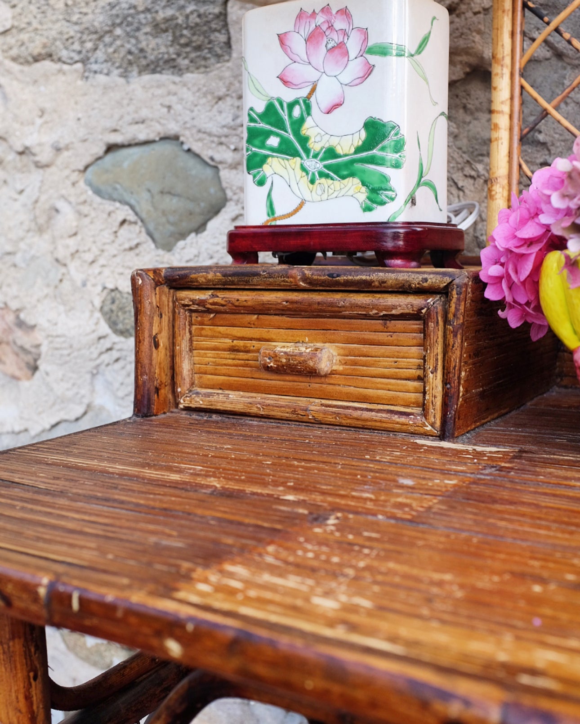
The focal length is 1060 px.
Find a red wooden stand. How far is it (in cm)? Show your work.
Location: (353, 241)
Endpoints: (227, 239), (464, 243)
Size in the image = √((464 - 227)² + (243 - 239)²) = 237 px
True size ≈ 16.0 cm
Distance = focal length · true size / size in the image = 1060 · 16.0 / 237 = 71.6 cm
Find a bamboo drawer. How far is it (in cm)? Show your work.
Location: (333, 346)
Endpoints: (139, 334), (553, 364)
Size in the image = √((553 - 139)² + (364 - 334)²) = 415 px
True size ≈ 27.5 cm
Distance = focal length · true size / size in the image = 1060 · 27.5 / 415 = 70.2 cm
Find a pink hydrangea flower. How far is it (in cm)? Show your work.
Location: (518, 261)
Endpoints: (514, 327), (524, 191)
Size in the image = √((524 - 514)² + (327 - 191)²) = 136 px
True size ≈ 8.3 cm
Distance = focal length · true size / size in the image = 1060 · 8.3 / 136 = 64.7 cm
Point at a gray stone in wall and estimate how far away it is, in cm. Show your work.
Location: (160, 188)
Endpoints: (93, 163), (219, 210)
Size in the image = √((219 - 93)² + (210 - 163)²) = 134 px
True size ≈ 12.1 cm
Distance = focal length · true size / size in the image = 1060 · 12.1 / 134 = 95.7 cm
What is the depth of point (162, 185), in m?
0.96
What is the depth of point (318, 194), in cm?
72.4
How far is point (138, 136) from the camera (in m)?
0.96
